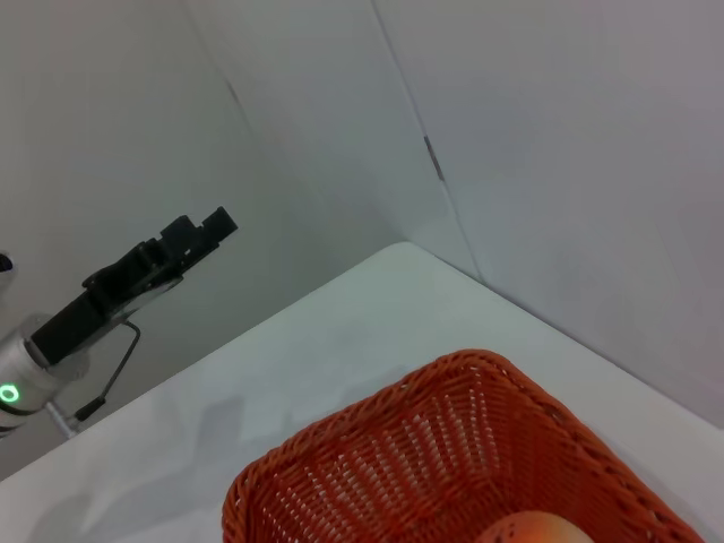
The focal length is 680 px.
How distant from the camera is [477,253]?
64.2 centimetres

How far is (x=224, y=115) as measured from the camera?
1.093 metres

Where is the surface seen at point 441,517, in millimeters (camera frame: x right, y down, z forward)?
(49, 166, 468)

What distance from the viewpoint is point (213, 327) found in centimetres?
122.1

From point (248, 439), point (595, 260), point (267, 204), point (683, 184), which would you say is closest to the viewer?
point (683, 184)

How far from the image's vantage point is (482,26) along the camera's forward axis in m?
0.417

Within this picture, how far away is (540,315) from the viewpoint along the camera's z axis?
1.975ft

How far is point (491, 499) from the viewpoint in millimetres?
468

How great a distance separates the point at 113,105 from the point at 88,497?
593 mm

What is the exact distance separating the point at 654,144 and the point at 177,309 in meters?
0.972

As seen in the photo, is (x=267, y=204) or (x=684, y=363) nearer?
(x=684, y=363)

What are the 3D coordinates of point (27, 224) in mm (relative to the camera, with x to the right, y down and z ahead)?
(-515, -73, 1041)

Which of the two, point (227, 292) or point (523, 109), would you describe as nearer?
point (523, 109)

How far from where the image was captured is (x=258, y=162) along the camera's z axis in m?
1.145

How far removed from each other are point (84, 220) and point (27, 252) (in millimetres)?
96

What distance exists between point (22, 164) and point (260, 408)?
590 mm

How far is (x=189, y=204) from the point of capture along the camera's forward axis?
3.696 feet
